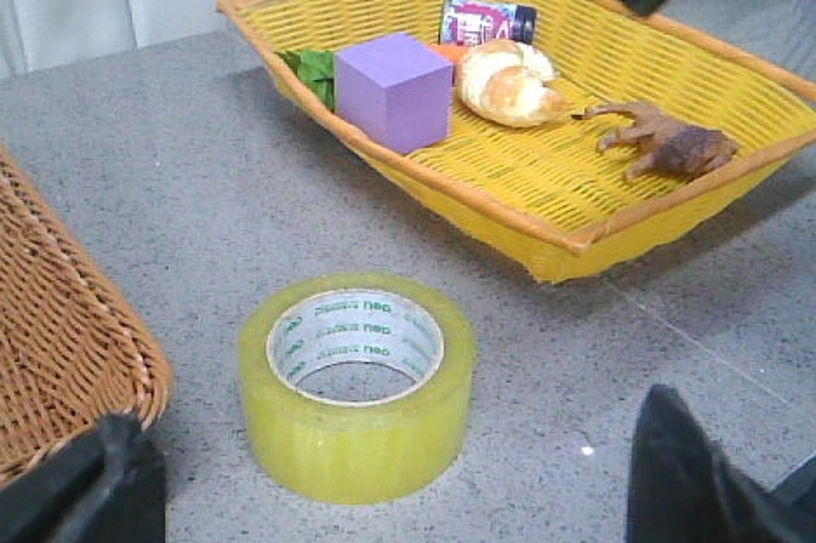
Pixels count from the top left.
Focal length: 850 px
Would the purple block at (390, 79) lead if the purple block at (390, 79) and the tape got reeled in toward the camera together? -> no
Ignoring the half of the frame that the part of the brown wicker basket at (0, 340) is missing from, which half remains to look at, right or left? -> left
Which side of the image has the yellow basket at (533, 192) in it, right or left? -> right
